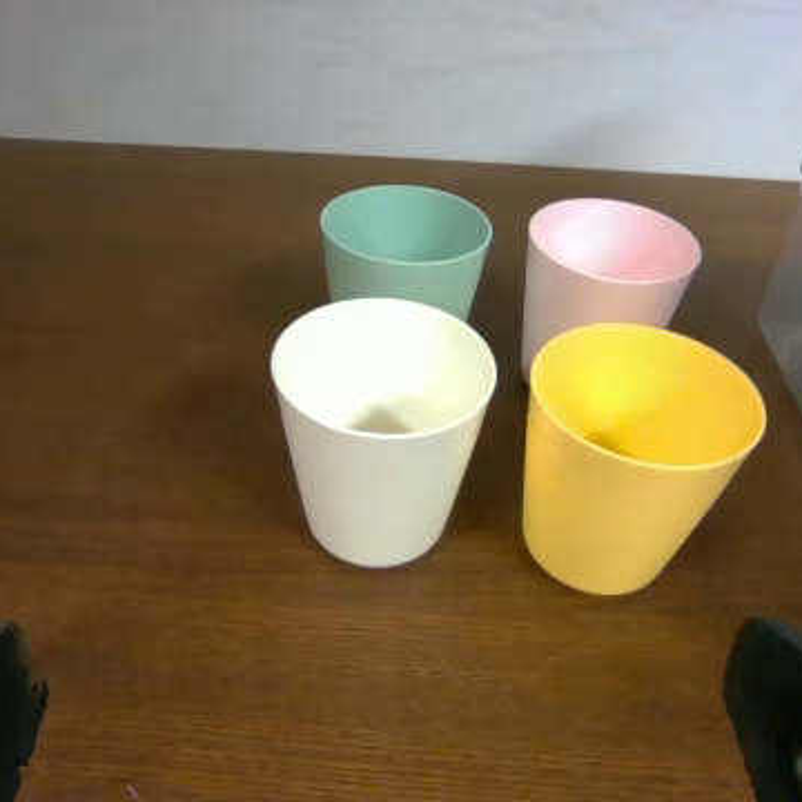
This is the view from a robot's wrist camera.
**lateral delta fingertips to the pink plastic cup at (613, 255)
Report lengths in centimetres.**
Something like 11.1 centimetres to the right.

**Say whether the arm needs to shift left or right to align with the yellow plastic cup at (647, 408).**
My answer: right.

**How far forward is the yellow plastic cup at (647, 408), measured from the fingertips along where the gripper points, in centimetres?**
About 18.6 centimetres along the axis.

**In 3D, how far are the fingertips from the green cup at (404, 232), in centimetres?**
Around 29.7 centimetres to the green cup at (404, 232).

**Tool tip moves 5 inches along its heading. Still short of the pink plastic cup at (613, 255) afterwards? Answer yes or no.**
yes

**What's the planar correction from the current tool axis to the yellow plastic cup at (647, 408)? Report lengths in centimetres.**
You'd move 10.2 centimetres to the right and 5.6 centimetres down.

